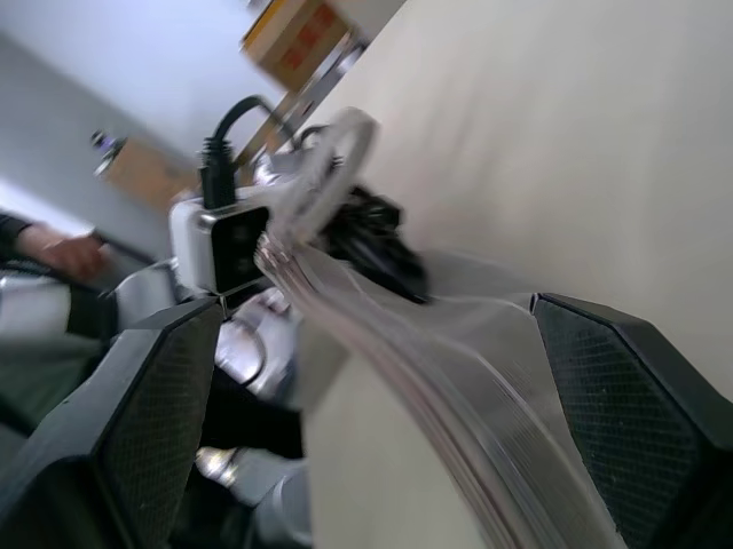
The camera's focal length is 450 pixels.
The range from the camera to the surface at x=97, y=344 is 0.35 m.
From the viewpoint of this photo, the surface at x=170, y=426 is 0.07 m away.
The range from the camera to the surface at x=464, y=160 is 0.31 m.
